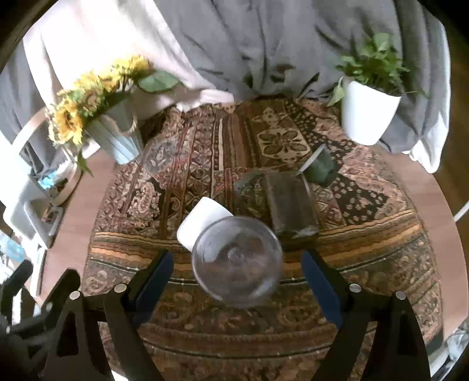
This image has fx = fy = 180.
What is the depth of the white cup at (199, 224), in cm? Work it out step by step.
True size ~ 6.9 cm
Edge pixels: (180, 243), (220, 204)
Size in the image = sqrt((220 - 180)**2 + (243 - 204)**2) = 56 px
Depth = focal length * true size / size in the image = 180 * 6.9 / 56 = 22.2 cm
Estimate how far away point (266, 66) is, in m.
0.346
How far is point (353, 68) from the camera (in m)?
0.211
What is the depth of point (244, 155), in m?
0.357
